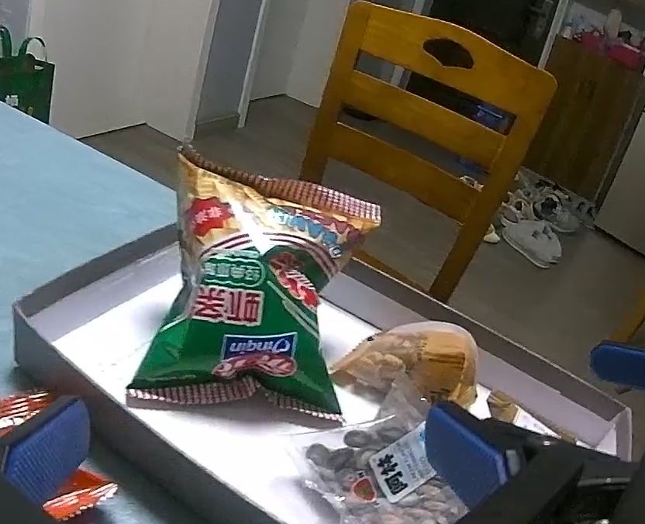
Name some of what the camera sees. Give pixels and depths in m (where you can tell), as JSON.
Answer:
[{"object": "wooden chair", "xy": [429, 138]}, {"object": "clear seed packet", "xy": [386, 483]}, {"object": "grey shallow box", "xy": [56, 328]}, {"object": "golden snack packet", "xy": [421, 355], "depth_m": 0.332}]

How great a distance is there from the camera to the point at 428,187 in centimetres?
118.0

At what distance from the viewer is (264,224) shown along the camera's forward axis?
308mm

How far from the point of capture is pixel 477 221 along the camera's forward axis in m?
1.155

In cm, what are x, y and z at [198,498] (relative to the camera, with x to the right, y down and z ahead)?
(-5.4, 10.8, 24.3)

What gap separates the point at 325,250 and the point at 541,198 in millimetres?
3507

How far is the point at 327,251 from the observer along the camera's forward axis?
1.051 feet

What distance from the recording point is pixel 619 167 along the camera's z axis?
346.6 centimetres

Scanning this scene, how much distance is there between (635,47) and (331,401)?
420.5cm

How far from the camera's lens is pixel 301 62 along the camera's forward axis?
4.052m

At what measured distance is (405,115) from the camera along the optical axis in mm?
1167

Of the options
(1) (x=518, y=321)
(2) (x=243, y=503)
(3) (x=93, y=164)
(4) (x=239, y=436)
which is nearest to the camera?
(2) (x=243, y=503)

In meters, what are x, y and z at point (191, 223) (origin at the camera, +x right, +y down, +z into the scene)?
(-0.071, -0.021, 0.307)

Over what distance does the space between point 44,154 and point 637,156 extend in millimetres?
3760

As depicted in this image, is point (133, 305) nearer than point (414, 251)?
Yes

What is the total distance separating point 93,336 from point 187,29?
2.593 meters

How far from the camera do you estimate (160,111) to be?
2759 millimetres

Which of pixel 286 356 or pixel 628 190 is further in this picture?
pixel 628 190
